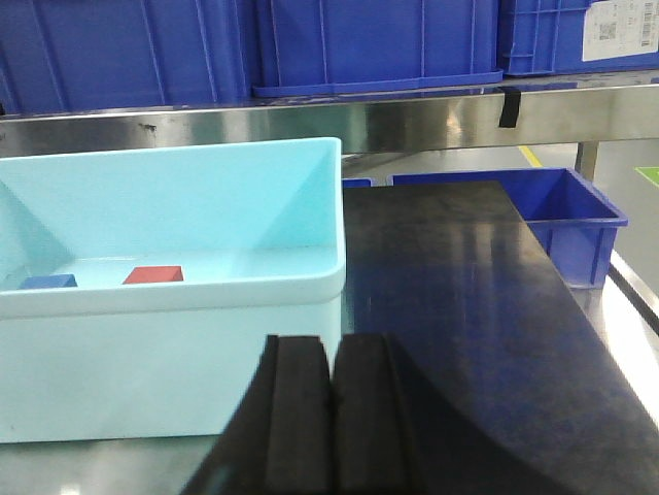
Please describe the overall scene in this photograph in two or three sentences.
A pale turquoise bin containing a red object and a blue object stands on the left, beside a dark, glossy surface. Dark gripper fingers extend into view from the bottom edge. Several blue containers are visible in the background, some of them behind a metallic rail.
Which is nearest the camera out of the bin at (x=169, y=339) and the point at (x=352, y=218)?
bin at (x=169, y=339)
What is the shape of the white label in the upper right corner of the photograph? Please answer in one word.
Rectangular
